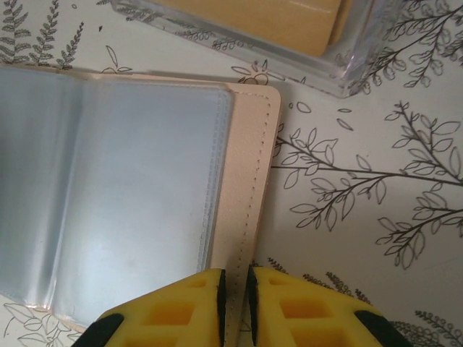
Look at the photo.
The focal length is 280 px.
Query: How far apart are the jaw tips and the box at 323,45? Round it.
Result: Close to 8 cm.
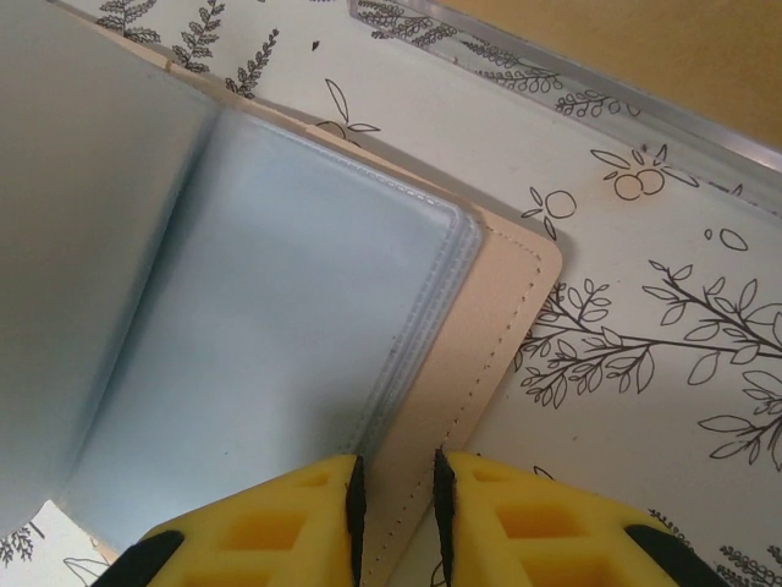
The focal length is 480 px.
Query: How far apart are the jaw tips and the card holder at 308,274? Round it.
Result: Close to 4 cm.
